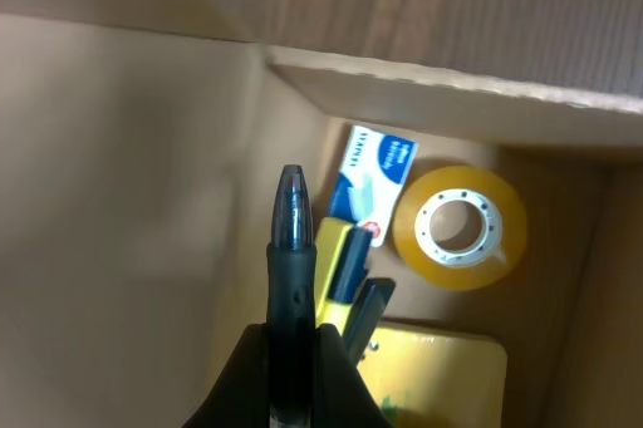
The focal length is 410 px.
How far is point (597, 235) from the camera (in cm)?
17.7
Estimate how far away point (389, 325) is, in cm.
19.3
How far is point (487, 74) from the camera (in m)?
0.19
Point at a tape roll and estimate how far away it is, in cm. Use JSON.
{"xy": [467, 222], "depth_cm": 18.5}
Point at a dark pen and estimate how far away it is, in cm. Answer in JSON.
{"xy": [291, 259], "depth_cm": 8.1}
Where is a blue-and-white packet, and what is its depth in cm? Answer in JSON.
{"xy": [377, 175], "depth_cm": 18.6}
